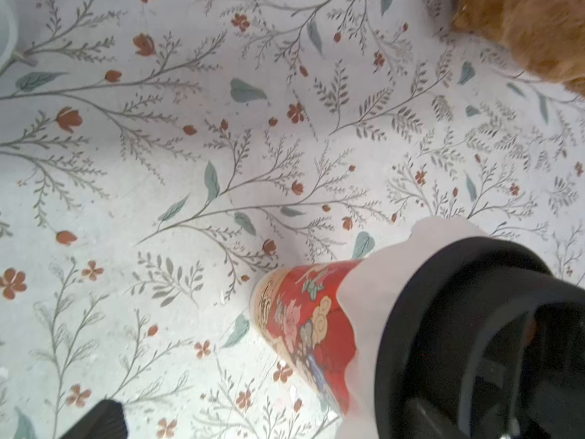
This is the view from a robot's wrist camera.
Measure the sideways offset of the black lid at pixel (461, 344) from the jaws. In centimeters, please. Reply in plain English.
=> My estimate is 5 cm to the right.
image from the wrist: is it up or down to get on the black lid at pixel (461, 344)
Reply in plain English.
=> In the picture, up.
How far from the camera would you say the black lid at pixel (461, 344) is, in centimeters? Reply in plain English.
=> Roughly 8 cm from the viewpoint.
